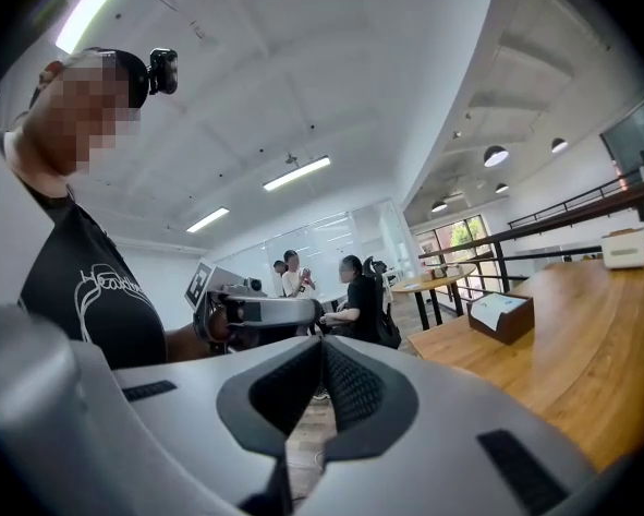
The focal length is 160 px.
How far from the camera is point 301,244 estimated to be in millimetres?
3887

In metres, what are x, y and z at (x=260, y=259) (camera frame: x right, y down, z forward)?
(-1.590, 0.030, 4.130)

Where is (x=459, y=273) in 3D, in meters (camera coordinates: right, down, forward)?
(1.284, 0.144, 1.279)

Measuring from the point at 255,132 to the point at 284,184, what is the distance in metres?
1.644

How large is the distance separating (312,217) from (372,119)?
250.3 cm

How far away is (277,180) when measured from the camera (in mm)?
2635

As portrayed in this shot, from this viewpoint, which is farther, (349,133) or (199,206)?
(199,206)

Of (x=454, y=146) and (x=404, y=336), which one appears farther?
(x=454, y=146)

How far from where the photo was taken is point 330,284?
3.662m

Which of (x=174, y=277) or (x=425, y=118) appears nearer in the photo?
(x=425, y=118)

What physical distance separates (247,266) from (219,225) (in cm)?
171.2

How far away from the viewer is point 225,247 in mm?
4453

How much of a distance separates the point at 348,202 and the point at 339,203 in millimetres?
204

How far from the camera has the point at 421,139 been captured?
172.5cm

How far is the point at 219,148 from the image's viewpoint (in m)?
2.475

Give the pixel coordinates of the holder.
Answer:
[501, 316]

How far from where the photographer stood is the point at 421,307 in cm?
165.5

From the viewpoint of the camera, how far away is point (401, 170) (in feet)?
9.217
